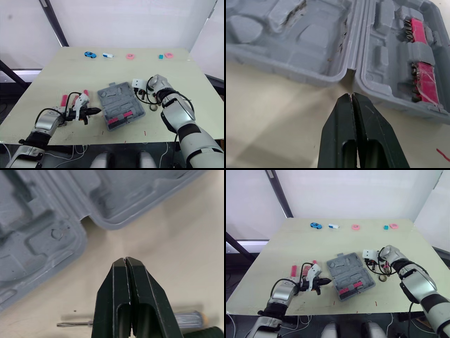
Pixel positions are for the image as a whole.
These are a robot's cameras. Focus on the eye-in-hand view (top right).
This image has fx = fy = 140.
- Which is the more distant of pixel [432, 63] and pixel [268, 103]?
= pixel [432, 63]
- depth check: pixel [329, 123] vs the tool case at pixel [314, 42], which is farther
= tool case at pixel [314, 42]
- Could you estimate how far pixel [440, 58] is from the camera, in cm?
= 15.8
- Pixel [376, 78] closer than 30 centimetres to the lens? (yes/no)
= Yes.
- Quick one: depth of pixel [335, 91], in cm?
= 11.9
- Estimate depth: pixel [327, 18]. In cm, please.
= 15.4
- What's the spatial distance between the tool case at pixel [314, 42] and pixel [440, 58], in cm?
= 14.6
